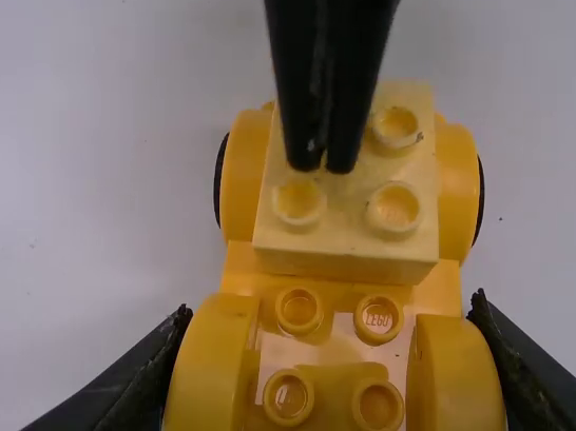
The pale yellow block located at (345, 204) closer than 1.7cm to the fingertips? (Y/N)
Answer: N
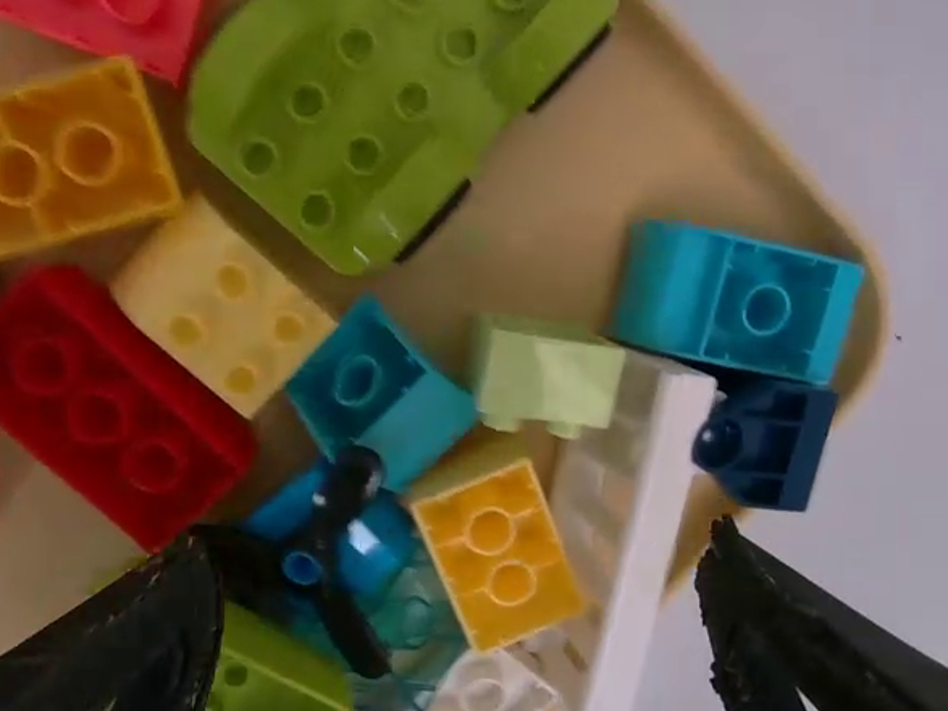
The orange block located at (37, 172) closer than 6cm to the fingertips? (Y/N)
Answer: N
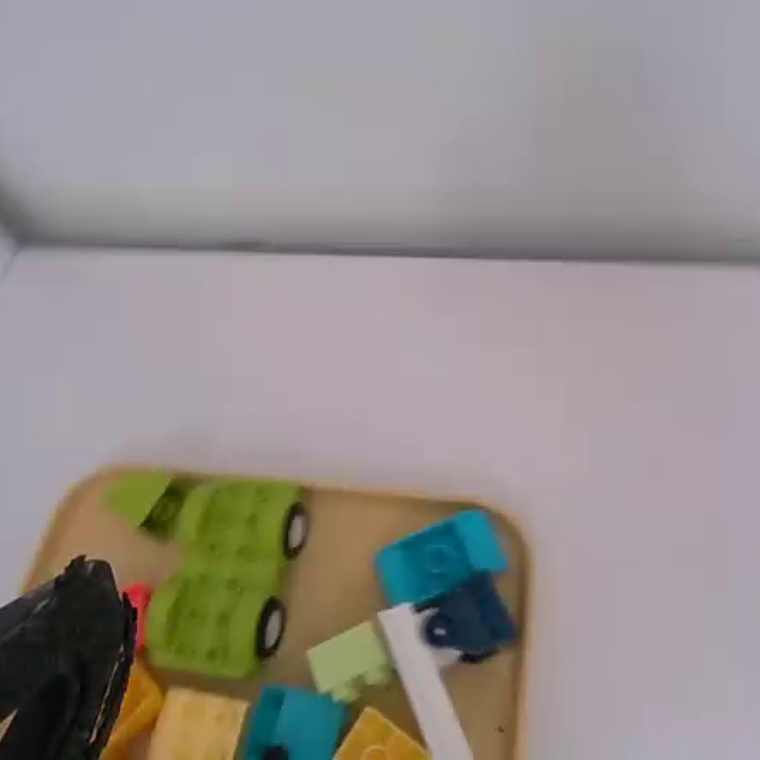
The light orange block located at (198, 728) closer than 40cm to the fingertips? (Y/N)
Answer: Y
